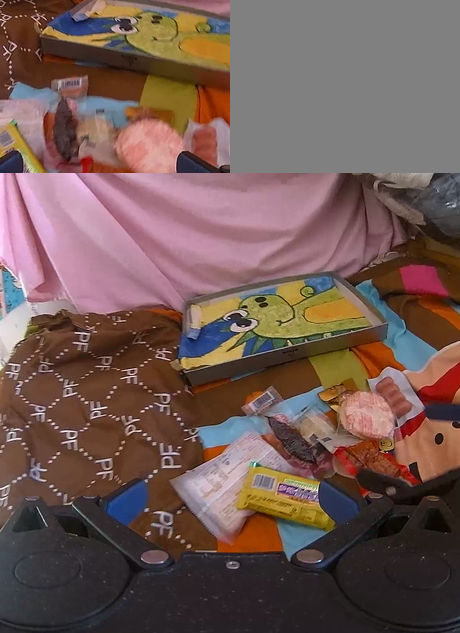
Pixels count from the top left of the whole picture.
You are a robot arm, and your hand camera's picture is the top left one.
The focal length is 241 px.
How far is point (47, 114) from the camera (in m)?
0.313
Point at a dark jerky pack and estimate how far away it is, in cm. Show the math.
Location: (65, 129)
Edge pixels: (53, 130), (76, 129)
Apparent size = √((76 - 53)² + (130 - 129)²) = 23 px
Physical size ≈ 2.9 cm
Depth = focal length · physical size / apparent size = 241 · 2.9 / 23 = 30.4 cm
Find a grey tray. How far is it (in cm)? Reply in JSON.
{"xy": [130, 61], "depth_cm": 35.7}
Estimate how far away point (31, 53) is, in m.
0.418
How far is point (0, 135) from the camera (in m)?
0.259
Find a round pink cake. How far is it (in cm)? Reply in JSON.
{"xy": [149, 152], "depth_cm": 24.2}
